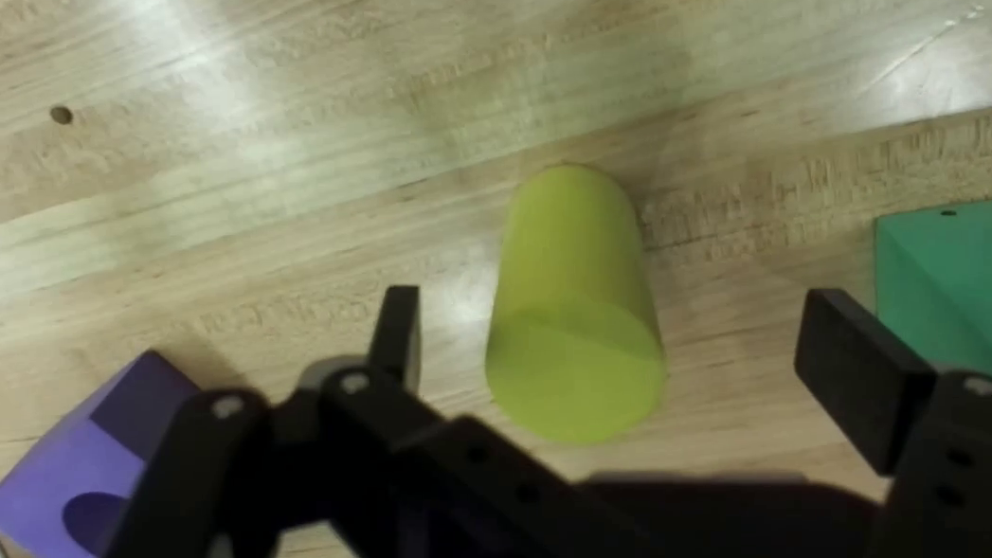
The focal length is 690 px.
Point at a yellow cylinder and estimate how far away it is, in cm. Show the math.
Location: (573, 338)
Endpoints: (491, 320), (649, 290)
Apparent size = √((649 - 491)² + (320 - 290)²) = 161 px
True size ≈ 3.5 cm
Depth = focal length × true size / apparent size = 690 × 3.5 / 161 = 15.0 cm
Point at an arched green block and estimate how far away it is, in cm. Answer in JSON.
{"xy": [982, 262], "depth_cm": 16.9}
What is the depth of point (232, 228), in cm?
22.7
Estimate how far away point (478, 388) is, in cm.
24.4
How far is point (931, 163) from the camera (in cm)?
19.1
